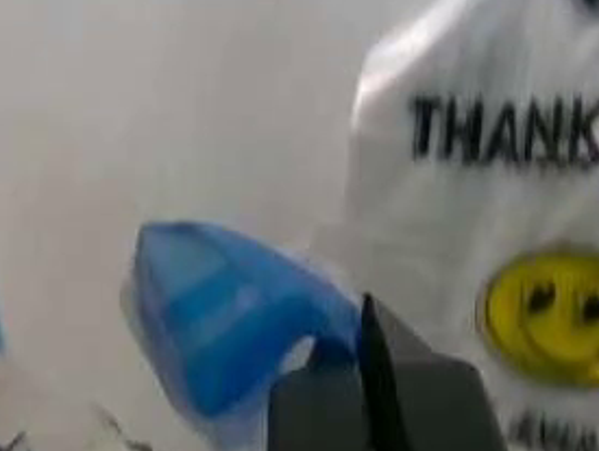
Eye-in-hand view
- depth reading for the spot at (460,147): 477 millimetres
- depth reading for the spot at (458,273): 468 millimetres
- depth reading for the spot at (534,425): 421 millimetres
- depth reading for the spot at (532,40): 460 millimetres
